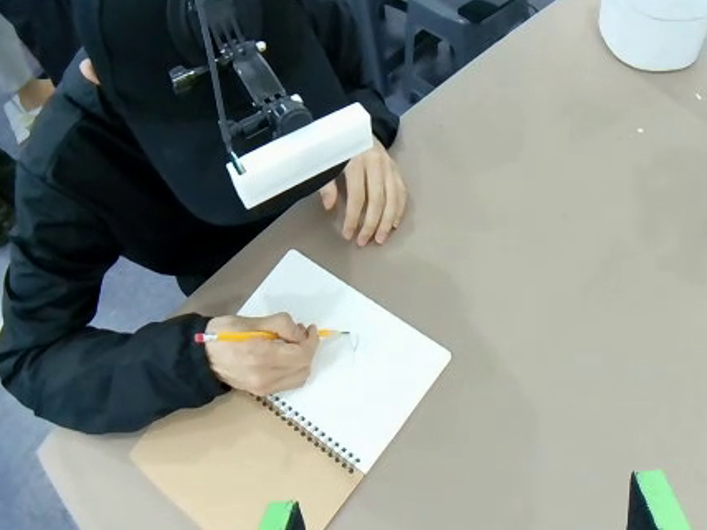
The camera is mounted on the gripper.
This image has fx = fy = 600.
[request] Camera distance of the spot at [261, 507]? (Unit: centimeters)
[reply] 52.7
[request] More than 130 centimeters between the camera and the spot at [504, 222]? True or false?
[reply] false
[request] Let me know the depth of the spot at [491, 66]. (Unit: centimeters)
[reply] 70.8
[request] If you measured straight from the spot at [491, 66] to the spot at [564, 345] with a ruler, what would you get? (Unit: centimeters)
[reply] 36.8
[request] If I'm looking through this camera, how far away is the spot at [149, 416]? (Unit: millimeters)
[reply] 555
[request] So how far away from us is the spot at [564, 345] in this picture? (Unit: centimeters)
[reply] 54.2
